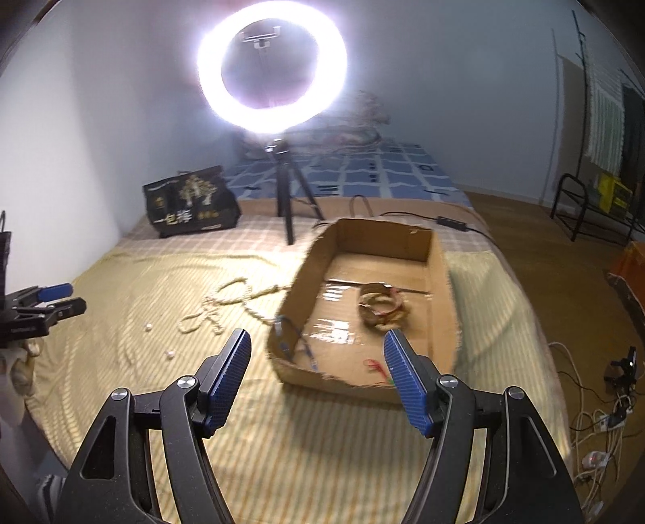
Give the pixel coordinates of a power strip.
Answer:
(596, 460)

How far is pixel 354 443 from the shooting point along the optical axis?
0.187 m

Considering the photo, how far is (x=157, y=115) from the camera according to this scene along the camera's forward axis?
0.615 m

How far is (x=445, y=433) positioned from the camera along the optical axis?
50 mm

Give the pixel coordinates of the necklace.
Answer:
(230, 302)

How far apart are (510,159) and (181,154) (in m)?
1.999

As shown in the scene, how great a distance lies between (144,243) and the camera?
0.538 m

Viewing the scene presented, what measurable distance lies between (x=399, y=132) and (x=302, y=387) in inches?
63.16

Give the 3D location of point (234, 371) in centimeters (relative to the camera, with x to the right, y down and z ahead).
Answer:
(-3.3, 4.1, 8.8)

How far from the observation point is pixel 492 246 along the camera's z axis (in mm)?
420

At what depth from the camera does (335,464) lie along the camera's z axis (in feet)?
0.564

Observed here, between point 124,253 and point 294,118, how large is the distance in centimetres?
51.7

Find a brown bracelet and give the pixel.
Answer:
[381,308]

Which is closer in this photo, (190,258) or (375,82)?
(190,258)

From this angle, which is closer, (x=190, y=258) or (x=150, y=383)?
(x=150, y=383)

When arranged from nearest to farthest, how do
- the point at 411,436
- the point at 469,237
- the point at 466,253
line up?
the point at 411,436
the point at 466,253
the point at 469,237

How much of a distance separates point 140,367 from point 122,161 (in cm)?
63.9

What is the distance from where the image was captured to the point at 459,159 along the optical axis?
4.521 ft

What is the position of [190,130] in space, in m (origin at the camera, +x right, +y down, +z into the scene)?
(-0.522, -0.564, 0.809)

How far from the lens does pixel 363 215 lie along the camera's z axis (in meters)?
0.536
